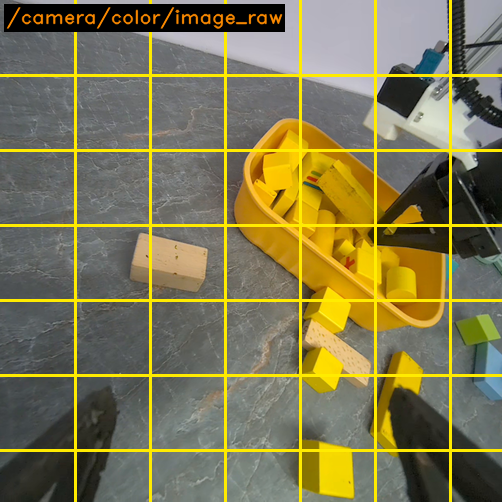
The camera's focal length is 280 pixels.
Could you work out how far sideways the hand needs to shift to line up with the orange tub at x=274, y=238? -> right: 1.2 in
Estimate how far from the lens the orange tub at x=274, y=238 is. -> approx. 11.0 in
